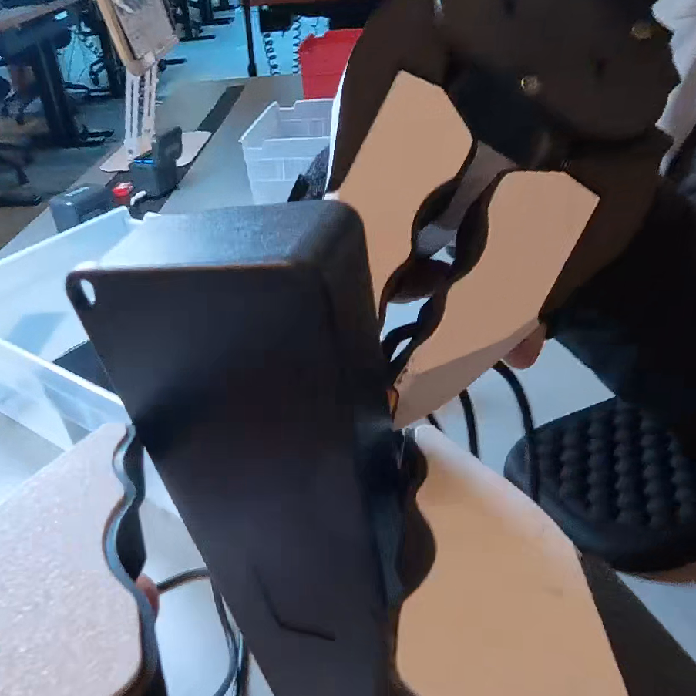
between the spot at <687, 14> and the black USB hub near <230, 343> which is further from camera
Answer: spot at <687, 14>
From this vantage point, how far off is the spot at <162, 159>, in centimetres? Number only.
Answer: 98.2
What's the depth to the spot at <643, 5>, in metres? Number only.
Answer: 0.211
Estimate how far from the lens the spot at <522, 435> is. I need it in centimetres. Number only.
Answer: 46.4
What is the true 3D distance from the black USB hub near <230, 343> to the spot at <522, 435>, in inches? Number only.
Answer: 15.5
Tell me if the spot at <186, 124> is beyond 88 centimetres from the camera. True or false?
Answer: True
